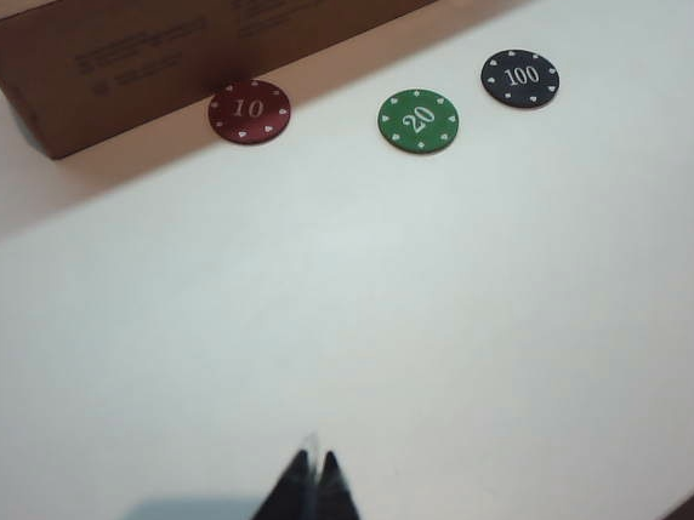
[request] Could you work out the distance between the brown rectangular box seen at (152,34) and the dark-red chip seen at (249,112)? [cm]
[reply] 5.2cm
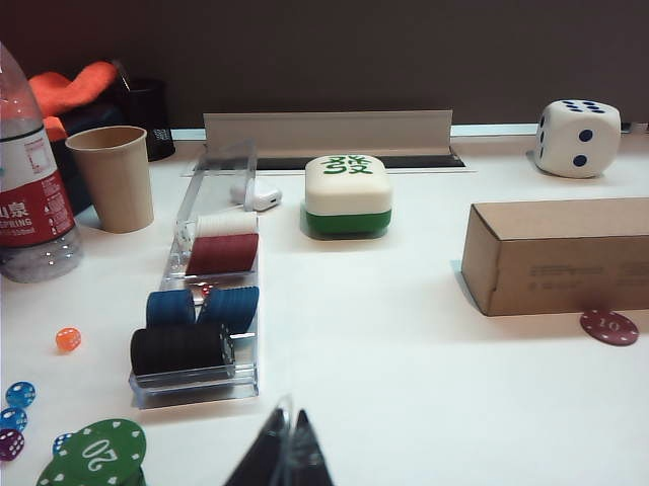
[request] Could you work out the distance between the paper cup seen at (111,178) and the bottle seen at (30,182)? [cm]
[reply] 8.3cm
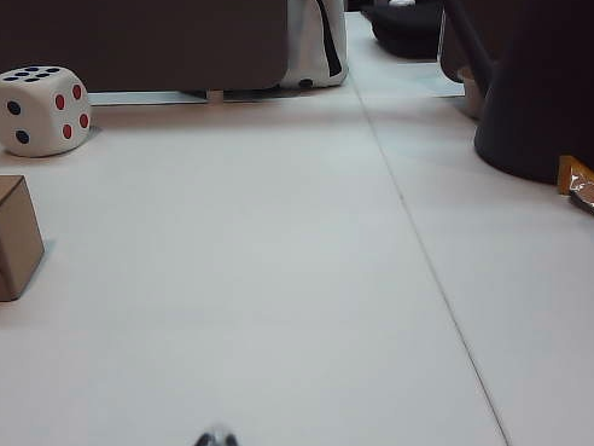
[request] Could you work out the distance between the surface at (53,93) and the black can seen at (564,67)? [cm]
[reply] 49.2cm
